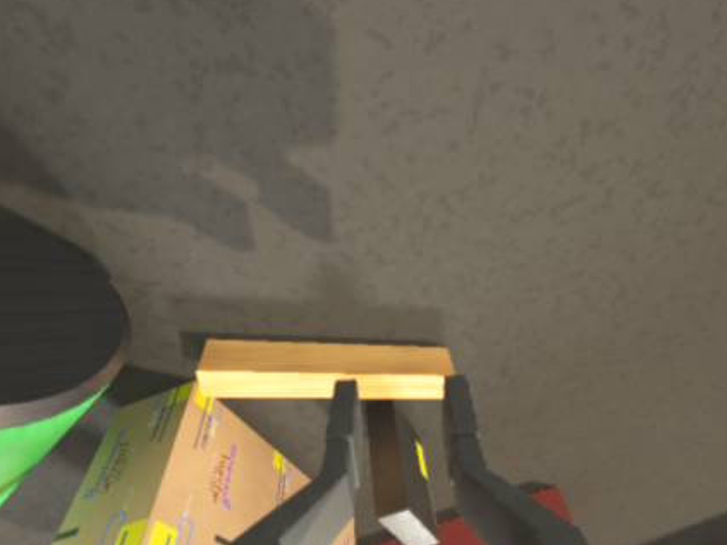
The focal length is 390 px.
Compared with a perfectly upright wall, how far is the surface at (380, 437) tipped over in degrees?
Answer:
0°
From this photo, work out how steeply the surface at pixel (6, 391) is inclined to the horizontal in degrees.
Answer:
90°
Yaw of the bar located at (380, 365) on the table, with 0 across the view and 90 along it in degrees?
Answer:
7°
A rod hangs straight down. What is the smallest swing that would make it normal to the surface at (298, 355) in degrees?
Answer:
90°
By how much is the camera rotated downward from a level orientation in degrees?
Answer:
55°
